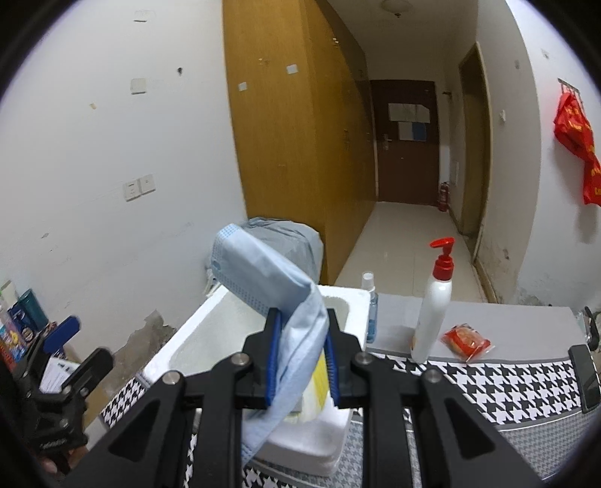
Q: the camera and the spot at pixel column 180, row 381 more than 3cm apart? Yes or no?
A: Yes.
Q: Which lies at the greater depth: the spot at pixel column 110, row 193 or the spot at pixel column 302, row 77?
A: The spot at pixel column 302, row 77.
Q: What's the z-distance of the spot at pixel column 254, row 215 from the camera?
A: 162.2cm.
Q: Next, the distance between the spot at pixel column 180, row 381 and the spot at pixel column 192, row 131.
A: 136.8cm.
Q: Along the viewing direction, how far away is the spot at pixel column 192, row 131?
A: 105.8cm.
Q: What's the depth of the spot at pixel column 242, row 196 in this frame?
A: 157.4cm.
